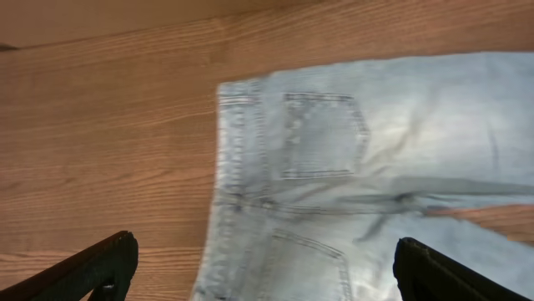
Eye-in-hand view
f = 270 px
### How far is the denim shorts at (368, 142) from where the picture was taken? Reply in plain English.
Somewhere near 40.5 centimetres.

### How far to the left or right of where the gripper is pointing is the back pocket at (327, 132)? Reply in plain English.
About 9.0 centimetres right, I think.

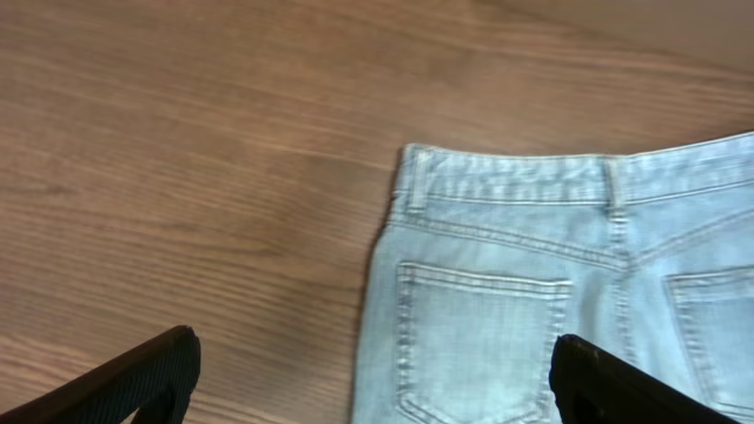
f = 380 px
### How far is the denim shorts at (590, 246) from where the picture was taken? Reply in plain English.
Somewhere near 31.0 centimetres.

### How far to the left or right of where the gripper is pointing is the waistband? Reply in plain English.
About 27.8 centimetres right, I think.

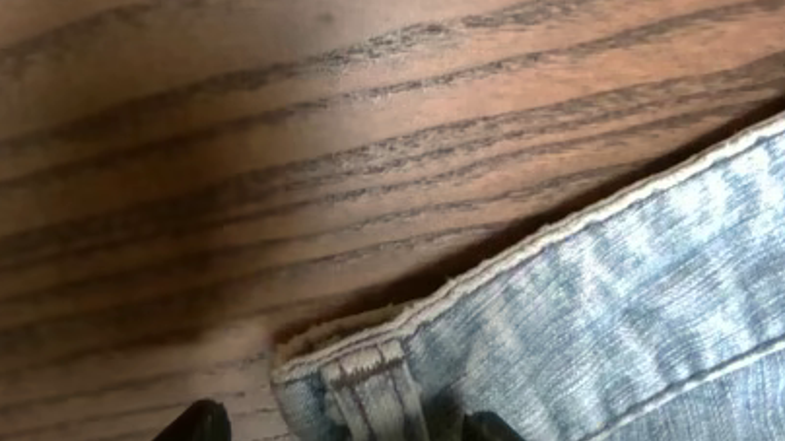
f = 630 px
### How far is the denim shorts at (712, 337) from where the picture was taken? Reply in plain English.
Somewhere near 12.7 centimetres.

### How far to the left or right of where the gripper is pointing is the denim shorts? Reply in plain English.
About 7.4 centimetres right, I think.

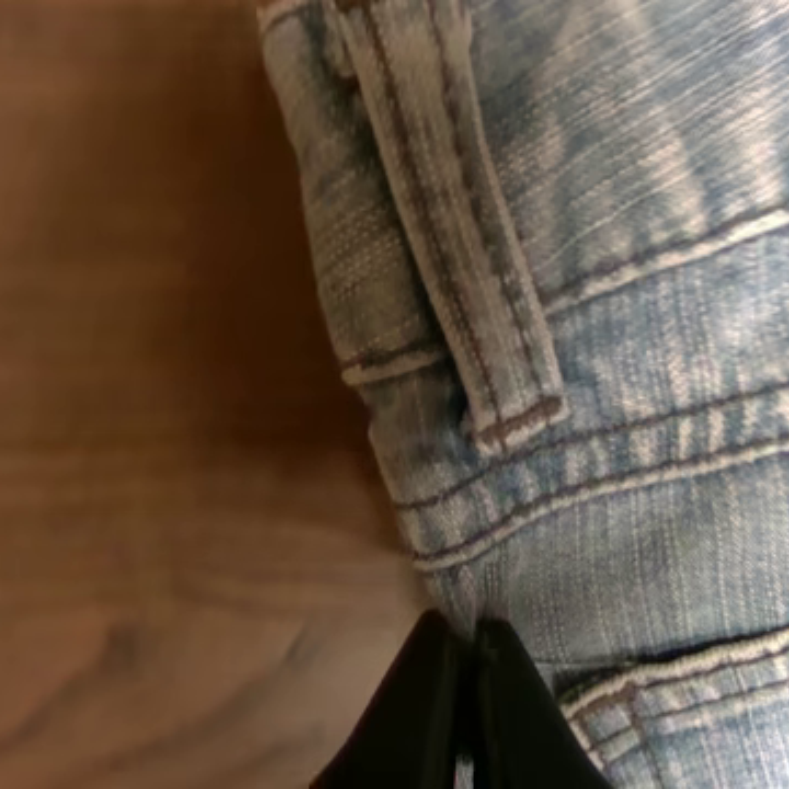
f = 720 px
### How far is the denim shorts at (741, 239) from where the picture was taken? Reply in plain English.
Somewhere near 9.8 centimetres.

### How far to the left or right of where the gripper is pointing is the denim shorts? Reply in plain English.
About 3.8 centimetres right, I think.

